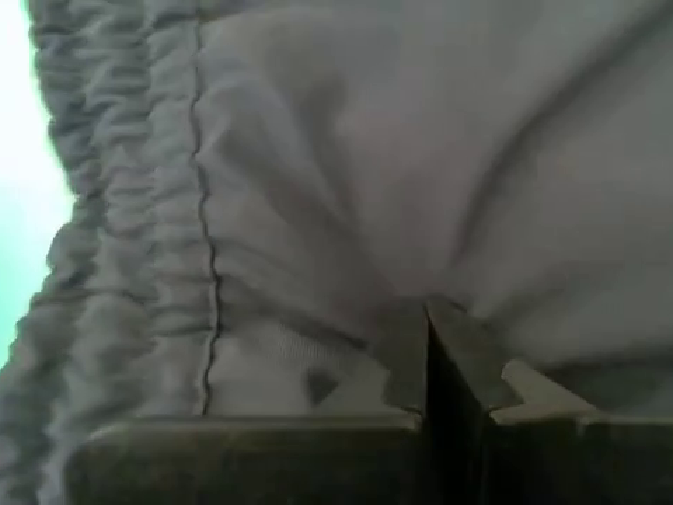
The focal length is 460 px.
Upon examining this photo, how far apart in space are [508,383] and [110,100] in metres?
0.137

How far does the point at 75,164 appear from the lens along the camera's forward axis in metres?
0.141

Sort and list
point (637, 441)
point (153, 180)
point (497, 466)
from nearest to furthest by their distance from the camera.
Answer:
point (637, 441), point (497, 466), point (153, 180)

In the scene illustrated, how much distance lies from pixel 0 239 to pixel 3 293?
18 millimetres

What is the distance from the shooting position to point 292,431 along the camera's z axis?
3.4 cm

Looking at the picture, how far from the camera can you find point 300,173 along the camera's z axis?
122 mm

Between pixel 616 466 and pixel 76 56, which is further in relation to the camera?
pixel 76 56

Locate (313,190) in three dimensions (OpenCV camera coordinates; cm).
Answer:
(-0.6, -1.7, 12.1)

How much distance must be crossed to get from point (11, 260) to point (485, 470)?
15.9 centimetres

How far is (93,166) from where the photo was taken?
14.0cm

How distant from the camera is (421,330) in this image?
8.5 cm

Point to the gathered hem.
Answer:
[125,240]

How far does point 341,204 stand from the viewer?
0.119 meters

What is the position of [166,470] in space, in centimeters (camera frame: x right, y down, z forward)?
(-1.3, 1.7, 3.6)

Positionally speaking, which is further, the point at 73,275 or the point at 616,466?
the point at 73,275

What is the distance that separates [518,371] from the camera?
0.221ft

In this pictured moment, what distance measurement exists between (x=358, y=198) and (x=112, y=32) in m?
0.097

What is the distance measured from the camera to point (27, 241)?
154 mm
